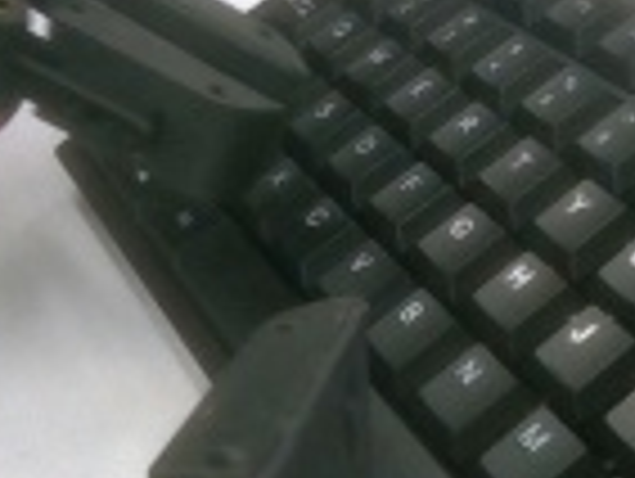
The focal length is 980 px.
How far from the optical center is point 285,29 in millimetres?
266

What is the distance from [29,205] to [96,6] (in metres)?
0.11

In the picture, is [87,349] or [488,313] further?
[87,349]

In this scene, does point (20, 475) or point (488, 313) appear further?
point (20, 475)

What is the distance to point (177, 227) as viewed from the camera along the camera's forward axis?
231 millimetres

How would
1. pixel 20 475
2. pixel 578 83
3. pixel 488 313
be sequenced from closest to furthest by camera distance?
pixel 488 313 → pixel 578 83 → pixel 20 475

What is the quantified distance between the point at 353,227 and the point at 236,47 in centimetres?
4.2

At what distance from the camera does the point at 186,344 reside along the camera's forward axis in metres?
0.21

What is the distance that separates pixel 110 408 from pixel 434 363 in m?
0.09

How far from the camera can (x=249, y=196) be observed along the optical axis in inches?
8.93

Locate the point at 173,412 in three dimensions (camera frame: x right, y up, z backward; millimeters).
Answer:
(-30, -38, -220)

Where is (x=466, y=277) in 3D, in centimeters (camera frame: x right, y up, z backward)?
(2.8, -0.7, -18.5)

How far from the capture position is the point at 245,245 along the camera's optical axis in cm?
21.9

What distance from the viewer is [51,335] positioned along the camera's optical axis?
0.25 m

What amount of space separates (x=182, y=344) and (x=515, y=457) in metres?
0.10

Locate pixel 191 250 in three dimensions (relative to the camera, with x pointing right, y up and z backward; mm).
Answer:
(-26, -3, -225)

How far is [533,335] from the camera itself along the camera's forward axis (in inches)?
6.72

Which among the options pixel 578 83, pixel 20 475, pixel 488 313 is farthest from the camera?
pixel 20 475

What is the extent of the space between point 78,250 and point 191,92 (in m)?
0.10

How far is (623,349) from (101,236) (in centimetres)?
15.5

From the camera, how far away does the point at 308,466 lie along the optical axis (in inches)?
3.14

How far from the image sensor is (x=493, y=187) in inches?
7.68
